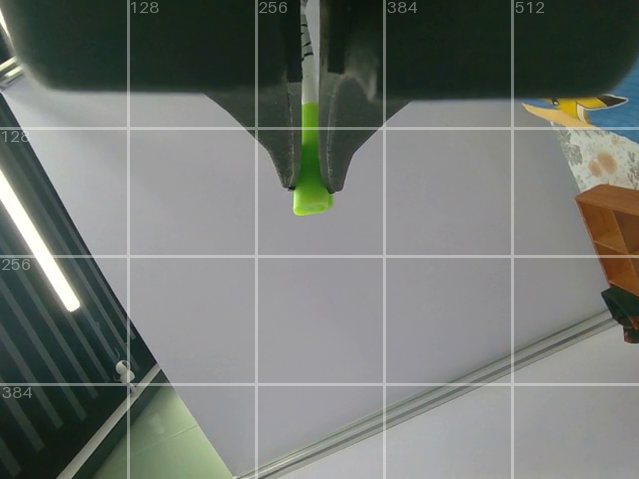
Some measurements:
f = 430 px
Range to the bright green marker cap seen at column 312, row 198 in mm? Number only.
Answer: 135
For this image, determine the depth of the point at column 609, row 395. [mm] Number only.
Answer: 756
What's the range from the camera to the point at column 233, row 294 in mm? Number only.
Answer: 929
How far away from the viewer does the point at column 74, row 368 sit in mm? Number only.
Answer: 2304
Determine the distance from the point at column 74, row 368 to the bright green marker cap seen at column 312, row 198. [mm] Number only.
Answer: 2659
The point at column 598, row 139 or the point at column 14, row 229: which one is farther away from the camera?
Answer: point at column 14, row 229
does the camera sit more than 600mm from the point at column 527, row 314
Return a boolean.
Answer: true
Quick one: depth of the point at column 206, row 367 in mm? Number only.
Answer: 955
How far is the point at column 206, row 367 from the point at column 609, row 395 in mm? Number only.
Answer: 778
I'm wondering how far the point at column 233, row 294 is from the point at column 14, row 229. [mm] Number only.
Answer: 2024
